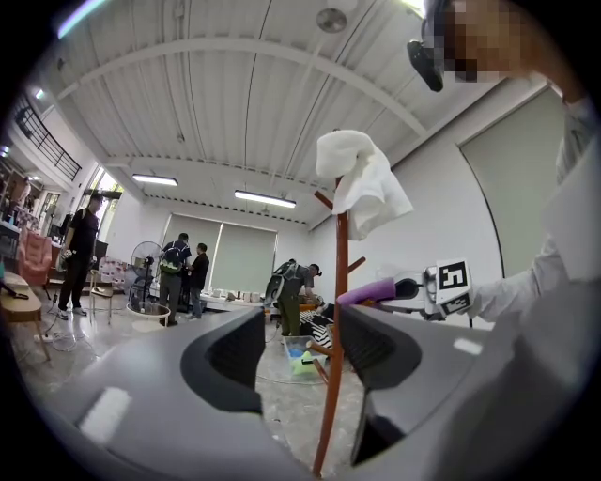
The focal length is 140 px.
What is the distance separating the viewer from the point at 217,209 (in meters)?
3.783

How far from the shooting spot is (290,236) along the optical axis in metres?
4.395

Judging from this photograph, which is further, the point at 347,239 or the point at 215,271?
the point at 215,271

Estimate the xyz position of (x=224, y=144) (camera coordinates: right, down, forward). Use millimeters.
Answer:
(-1181, -1427, 1743)

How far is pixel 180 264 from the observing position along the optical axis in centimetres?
195.1

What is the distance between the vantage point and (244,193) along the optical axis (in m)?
2.384

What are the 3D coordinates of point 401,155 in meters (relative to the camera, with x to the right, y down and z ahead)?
(1.336, -1.132, 1.532)

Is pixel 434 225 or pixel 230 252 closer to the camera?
pixel 434 225

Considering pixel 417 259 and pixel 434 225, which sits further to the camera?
pixel 417 259

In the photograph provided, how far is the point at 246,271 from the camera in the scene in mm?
3791

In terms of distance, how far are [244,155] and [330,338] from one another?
2901mm

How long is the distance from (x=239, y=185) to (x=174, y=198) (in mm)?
2493

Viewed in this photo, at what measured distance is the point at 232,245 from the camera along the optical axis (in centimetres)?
380.7

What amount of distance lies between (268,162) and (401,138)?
203.2 centimetres

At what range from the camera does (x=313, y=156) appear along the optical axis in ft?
6.512

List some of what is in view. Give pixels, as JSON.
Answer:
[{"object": "pole", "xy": [336, 329]}]

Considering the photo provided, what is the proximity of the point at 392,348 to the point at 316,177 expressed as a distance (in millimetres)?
2674

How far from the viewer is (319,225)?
4125 mm
